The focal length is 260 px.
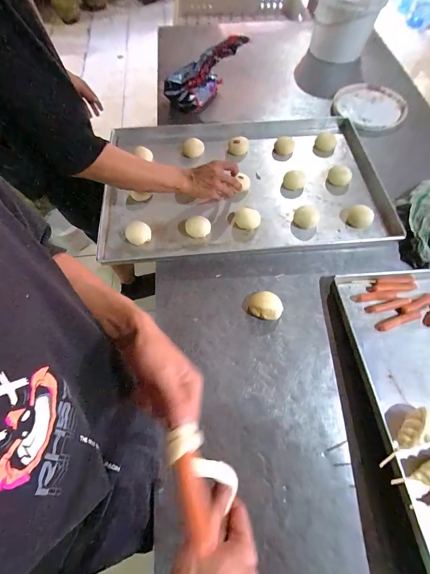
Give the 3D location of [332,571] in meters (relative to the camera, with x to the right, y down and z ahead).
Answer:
(0.180, 0.435, 0.393)

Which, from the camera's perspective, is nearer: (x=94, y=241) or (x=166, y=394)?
(x=166, y=394)

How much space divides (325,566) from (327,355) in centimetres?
32.0

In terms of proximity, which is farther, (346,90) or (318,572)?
(346,90)

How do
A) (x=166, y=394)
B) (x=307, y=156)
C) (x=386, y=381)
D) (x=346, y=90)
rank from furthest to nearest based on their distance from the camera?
(x=346, y=90)
(x=307, y=156)
(x=386, y=381)
(x=166, y=394)

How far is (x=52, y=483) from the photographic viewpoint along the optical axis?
0.674ft

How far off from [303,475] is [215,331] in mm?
292

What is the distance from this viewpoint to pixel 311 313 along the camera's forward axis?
1.835 feet

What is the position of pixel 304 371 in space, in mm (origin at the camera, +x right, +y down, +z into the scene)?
(176, 167, 505)

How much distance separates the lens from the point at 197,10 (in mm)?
1535

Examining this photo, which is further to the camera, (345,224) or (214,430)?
(345,224)

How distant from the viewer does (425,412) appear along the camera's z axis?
1.394 ft

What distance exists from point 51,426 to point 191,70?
980 mm

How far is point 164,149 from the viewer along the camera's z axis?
783mm

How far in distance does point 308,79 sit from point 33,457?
1369 millimetres

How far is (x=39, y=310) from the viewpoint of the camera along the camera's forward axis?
0.722 ft

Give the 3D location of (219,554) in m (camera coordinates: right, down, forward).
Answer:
(0.005, 0.257, 0.247)

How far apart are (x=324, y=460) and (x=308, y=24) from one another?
1571mm

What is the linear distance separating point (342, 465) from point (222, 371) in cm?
25.7

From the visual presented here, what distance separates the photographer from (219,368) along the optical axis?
50.9 centimetres

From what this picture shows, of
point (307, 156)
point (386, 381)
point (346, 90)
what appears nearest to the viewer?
point (386, 381)

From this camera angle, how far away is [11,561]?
180 mm

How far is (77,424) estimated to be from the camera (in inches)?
9.64
